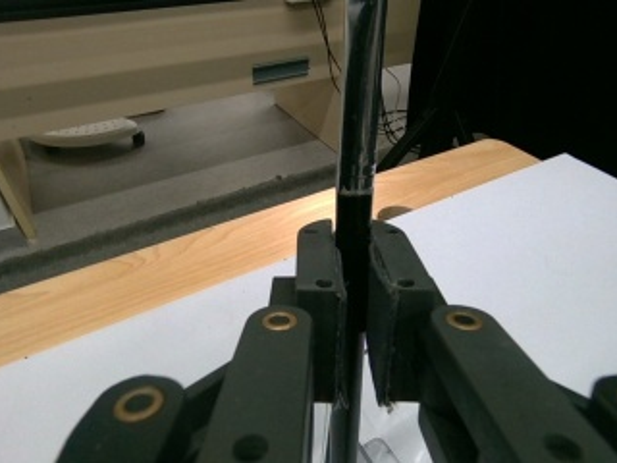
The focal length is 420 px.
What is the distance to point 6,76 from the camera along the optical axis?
3.392 ft

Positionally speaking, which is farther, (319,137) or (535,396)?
(319,137)

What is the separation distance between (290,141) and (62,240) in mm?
956

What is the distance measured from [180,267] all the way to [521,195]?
358 mm

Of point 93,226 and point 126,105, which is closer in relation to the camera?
point 126,105

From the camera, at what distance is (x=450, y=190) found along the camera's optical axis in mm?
490

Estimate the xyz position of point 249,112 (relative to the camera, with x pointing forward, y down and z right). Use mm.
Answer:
(2015, -571, -283)

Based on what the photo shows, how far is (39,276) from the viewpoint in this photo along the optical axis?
1169mm

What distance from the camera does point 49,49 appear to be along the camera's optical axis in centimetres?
104.1

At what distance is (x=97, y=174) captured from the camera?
1573 millimetres

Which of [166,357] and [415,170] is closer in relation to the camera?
[166,357]

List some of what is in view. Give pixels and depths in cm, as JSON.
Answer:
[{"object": "black pen", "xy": [357, 174], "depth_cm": 8.9}]

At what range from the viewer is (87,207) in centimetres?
141.5

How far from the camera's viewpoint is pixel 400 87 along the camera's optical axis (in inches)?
73.52

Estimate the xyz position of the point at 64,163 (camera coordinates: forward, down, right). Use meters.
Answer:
(1.630, -0.269, -0.958)

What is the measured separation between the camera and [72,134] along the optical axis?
5.083 ft

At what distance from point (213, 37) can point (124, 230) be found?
0.655 meters

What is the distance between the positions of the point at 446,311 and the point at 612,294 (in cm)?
35.2
